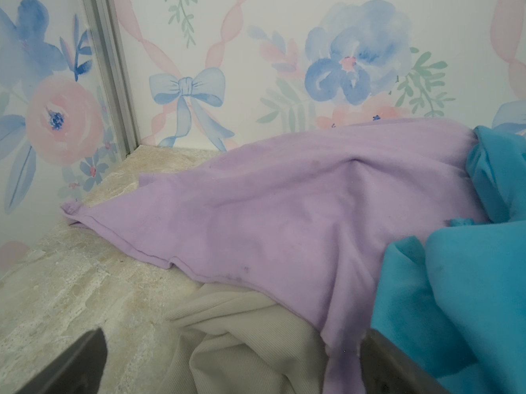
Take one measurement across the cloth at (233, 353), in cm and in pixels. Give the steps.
Physical size ≈ 10.1 cm
Edge pixels: (175, 353), (324, 353)
Size in pixels = 324 - 175 = 149 px
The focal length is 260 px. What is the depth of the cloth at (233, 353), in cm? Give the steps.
Distance from the camera = focal length · physical size / size in pixels = 260 · 10.1 / 149 = 17.6 cm
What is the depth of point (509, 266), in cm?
11.4
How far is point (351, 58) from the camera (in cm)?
40.8
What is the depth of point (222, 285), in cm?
21.1
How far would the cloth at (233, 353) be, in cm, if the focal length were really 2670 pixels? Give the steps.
Distance from the camera = focal length · physical size / size in pixels = 2670 · 10.1 / 149 = 181.0 cm
